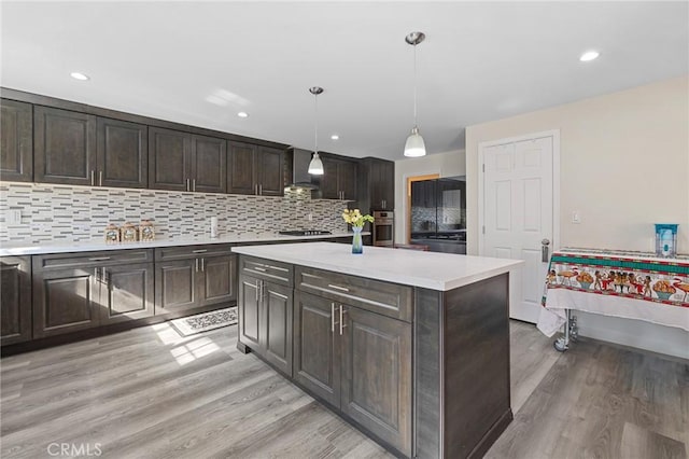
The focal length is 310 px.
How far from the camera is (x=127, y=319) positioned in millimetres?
3182

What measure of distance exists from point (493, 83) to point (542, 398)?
2.47m

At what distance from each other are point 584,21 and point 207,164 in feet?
12.6

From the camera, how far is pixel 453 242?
472 centimetres

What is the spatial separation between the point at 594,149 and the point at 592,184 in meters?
0.34

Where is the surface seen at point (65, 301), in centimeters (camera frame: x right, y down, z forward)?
(-260, 67, 284)

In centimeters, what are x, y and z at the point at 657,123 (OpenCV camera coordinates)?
(272, -92, 266)

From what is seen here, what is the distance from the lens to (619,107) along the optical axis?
283 centimetres

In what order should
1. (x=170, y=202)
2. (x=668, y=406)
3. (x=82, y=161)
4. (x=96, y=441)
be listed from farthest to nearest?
(x=170, y=202) > (x=82, y=161) > (x=668, y=406) > (x=96, y=441)

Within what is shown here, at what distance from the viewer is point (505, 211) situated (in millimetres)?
3574

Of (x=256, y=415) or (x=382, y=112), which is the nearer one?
(x=256, y=415)

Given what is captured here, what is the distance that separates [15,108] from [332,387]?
3680mm

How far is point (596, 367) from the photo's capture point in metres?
2.46

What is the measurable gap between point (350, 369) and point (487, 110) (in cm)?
301

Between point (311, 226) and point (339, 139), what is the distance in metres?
1.77

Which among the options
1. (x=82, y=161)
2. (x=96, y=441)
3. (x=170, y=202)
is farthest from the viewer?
(x=170, y=202)

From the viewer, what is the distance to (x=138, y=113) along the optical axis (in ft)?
11.0

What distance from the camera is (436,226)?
16.7ft

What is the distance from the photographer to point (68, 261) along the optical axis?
2.84 meters

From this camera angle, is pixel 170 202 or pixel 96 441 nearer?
pixel 96 441

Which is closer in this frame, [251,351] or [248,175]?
[251,351]

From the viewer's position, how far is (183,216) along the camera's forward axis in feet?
13.4

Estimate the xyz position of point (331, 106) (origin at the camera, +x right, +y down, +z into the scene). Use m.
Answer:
(-0.14, -1.29, 3.19)
